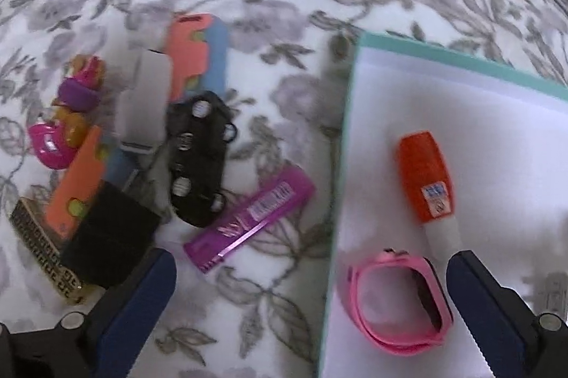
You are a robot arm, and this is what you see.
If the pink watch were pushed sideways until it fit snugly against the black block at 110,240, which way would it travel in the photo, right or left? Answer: Left
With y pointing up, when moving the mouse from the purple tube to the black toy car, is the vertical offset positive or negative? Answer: Positive
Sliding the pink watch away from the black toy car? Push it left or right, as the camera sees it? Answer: Right
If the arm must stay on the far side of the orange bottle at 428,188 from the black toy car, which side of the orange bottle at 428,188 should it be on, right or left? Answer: Right
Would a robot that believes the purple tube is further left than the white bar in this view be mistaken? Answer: Yes
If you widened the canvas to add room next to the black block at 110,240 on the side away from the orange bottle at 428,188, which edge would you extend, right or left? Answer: Left
